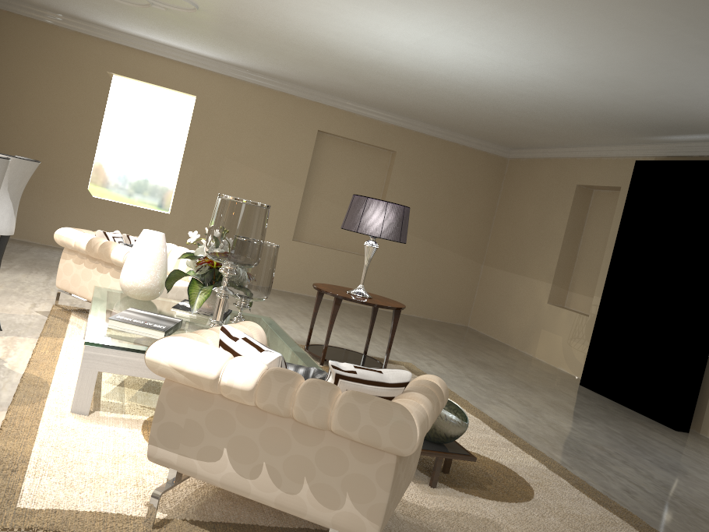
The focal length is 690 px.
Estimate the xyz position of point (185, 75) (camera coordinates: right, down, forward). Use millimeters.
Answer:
(-1859, -2094, 7452)

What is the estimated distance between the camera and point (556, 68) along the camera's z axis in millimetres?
4788

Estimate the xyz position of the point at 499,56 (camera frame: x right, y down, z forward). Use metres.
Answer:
(1.02, -1.47, 4.82)

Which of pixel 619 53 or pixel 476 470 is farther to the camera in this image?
pixel 619 53

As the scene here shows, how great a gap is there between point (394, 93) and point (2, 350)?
4.75 m

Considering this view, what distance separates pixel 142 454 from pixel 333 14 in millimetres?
3345

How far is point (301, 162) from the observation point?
803cm

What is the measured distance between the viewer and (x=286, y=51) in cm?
624

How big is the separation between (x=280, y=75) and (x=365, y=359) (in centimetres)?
385

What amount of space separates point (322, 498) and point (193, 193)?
6136 millimetres

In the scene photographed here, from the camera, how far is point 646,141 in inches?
256

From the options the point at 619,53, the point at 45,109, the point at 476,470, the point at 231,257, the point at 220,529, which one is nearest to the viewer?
the point at 220,529

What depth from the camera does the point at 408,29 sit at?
15.3 ft

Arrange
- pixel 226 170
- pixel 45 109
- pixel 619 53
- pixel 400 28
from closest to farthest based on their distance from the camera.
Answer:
1. pixel 619 53
2. pixel 400 28
3. pixel 45 109
4. pixel 226 170

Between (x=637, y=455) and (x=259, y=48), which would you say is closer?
(x=637, y=455)

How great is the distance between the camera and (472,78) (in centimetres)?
563

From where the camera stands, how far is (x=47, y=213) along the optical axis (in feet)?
23.6

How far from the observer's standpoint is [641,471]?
401 centimetres

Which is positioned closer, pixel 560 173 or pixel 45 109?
pixel 45 109

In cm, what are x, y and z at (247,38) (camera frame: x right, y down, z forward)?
(-96, -203, 607)

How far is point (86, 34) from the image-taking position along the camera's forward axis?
7.07 m

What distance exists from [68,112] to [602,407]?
5897mm

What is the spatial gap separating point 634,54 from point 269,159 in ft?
15.1
